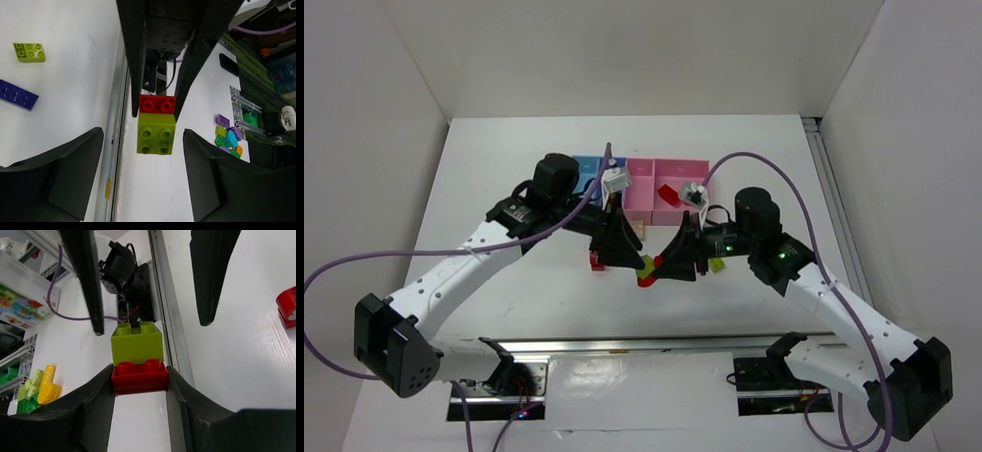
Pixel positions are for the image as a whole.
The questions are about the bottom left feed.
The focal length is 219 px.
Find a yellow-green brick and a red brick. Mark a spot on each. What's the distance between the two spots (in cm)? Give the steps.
Yellow-green brick: at (136, 342), depth ≈ 13.4 cm
Red brick: at (139, 376), depth ≈ 12.4 cm
Difference across the image ≈ 1.9 cm
Depth difference = 13.4 − 12.4 = 1.0 cm
Total distance = √(difference across the image² + depth difference²) = √(1.9² + 1.0²) = 2.1 cm
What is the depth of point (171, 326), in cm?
46.8
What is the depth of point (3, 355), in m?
2.929
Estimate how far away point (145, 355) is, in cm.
13.6
